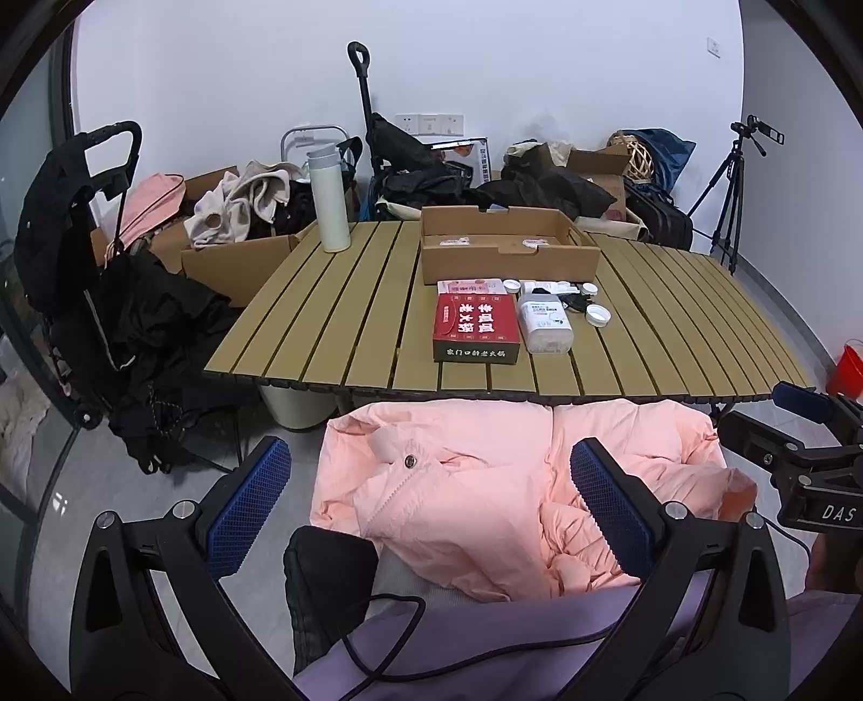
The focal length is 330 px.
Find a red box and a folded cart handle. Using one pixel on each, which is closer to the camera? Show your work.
Red box: pixel (475, 328), depth ~ 41.3 cm
Folded cart handle: pixel (361, 81), depth ~ 74.8 cm
Compare the depths: 41.3 < 74.8
Closer to the camera: red box
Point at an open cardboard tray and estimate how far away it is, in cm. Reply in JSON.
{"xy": [507, 242], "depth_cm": 66.7}
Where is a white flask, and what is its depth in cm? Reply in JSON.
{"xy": [330, 199], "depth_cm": 59.0}
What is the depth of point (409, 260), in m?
0.624
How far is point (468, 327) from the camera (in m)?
0.413
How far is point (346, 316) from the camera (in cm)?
49.4
